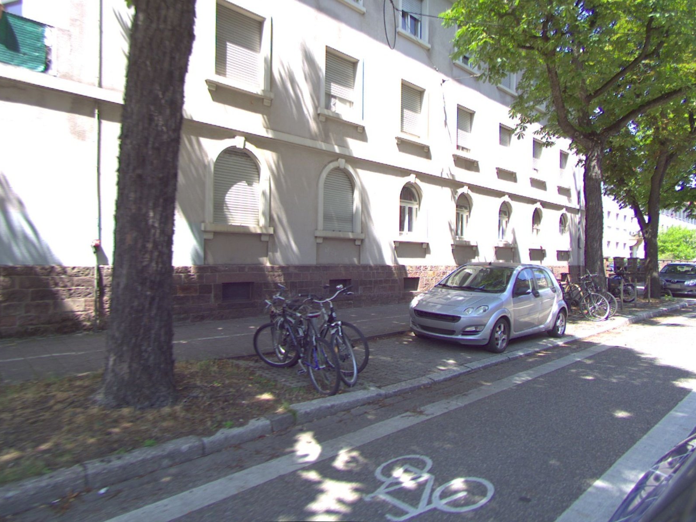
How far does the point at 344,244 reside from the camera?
11.6m

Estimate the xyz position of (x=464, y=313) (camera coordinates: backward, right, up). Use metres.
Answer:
(-7.09, 1.85, -0.81)

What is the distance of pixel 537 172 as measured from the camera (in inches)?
799

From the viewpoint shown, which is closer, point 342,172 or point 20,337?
point 20,337

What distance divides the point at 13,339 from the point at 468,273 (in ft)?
25.6

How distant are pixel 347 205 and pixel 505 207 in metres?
8.97

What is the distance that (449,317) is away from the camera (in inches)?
290

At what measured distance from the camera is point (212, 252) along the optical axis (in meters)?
8.94

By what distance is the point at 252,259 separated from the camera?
961cm

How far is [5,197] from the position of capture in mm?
6397

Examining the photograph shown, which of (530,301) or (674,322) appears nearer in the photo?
(530,301)

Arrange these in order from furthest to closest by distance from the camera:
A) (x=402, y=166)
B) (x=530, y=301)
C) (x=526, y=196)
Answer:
1. (x=526, y=196)
2. (x=402, y=166)
3. (x=530, y=301)

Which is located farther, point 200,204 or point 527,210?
point 527,210

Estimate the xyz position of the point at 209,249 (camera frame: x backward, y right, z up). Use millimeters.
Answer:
(-8885, -2906, 245)

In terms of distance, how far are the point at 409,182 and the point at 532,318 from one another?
261 inches

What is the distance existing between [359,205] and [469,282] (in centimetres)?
387

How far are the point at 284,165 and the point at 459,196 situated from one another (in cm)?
779

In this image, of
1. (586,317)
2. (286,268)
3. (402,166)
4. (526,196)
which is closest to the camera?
(286,268)

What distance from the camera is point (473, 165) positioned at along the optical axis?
16.1 metres

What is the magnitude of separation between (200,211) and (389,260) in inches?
236

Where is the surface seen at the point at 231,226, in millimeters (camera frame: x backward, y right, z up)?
(-9122, -2518, 715)

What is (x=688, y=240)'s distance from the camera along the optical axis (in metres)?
54.6

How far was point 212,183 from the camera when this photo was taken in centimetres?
899
